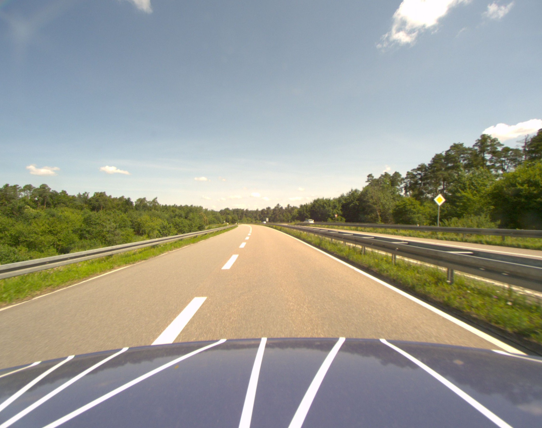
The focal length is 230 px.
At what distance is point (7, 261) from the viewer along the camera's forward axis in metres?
19.2

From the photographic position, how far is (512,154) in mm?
58896

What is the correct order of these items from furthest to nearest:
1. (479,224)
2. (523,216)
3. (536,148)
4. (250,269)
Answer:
(536,148) > (523,216) > (479,224) > (250,269)

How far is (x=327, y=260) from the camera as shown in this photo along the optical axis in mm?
9154

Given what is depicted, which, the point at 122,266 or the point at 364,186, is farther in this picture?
the point at 364,186

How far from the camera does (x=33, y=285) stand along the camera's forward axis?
563cm

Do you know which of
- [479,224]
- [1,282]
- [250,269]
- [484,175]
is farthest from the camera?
[484,175]

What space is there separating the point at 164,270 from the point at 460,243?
1434cm

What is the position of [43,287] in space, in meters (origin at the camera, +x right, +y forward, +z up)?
(-5.80, 5.65, -1.87)

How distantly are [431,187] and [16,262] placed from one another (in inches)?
3585

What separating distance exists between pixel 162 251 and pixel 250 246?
5318mm

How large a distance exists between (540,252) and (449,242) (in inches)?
170

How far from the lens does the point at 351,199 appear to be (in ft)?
227

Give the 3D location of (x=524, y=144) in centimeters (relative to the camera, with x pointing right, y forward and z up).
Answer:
(5379, 5130, 1458)

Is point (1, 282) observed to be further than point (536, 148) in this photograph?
No

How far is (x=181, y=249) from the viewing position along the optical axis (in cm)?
1436

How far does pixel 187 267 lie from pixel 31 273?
4188 mm

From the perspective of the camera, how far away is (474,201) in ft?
99.9

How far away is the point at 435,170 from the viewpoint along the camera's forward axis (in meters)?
64.9

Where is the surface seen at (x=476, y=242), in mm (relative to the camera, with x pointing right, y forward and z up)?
(10480, 12014, -1454)

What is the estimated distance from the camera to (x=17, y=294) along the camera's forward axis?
193 inches

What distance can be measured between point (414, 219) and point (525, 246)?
106 feet
